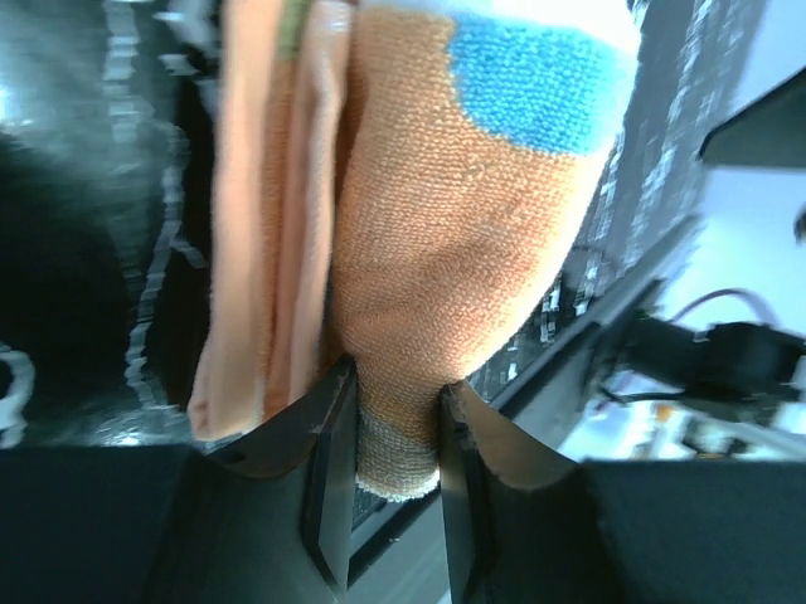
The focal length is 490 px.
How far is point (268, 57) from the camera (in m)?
0.11
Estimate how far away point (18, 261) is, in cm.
8.9
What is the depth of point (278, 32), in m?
0.11
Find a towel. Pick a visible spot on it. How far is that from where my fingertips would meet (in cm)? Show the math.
Where the fingertips would meet: at (398, 370), depth ≈ 14.9 cm
Towel: at (488, 106), depth ≈ 10.0 cm
Ahead = object depth - fingertip depth = 10.0 - 14.9 = -4.9 cm
Right of the fingertips ≈ 1.9 cm
Down from the fingertips ≈ -6.0 cm
Distance = sqrt(ahead^2 + right^2 + down^2) = sqrt((-4.9)^2 + 1.9^2 + (-6.0)^2) = 8.0 cm
